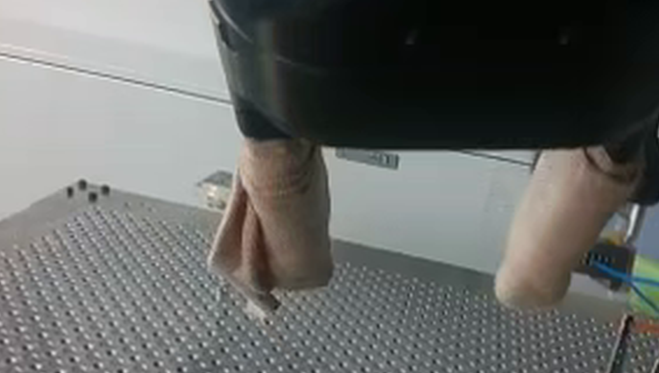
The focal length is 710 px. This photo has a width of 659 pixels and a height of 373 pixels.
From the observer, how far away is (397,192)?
4.121ft

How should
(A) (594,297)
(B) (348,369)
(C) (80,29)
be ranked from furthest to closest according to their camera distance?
(C) (80,29) → (A) (594,297) → (B) (348,369)

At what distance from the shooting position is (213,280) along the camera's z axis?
0.71 metres

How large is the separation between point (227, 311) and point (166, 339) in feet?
0.24

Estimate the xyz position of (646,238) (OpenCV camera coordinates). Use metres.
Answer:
(0.452, 0.075, 0.982)

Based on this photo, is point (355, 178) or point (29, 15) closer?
point (355, 178)

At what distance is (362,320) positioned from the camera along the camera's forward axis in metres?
0.68

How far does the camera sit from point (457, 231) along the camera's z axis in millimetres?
1257

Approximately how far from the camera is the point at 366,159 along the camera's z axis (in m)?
1.25

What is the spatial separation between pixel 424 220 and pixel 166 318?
0.70m

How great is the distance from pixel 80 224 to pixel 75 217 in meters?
0.02

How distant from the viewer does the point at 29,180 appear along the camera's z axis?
1.38 m

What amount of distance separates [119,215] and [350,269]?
10.64 inches

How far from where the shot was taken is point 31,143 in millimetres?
1362

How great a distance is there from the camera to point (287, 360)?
1.984 feet

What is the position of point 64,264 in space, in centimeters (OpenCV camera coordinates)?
(-25.5, 7.6, 70.4)

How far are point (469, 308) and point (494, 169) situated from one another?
0.52 metres

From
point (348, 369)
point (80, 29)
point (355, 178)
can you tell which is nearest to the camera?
point (348, 369)

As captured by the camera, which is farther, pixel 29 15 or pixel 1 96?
pixel 29 15

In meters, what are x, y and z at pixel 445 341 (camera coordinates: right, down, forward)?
(0.112, 0.149, 0.668)

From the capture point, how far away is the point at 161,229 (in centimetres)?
81.1

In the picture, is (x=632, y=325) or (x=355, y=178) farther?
(x=355, y=178)

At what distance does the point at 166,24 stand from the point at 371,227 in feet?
2.02
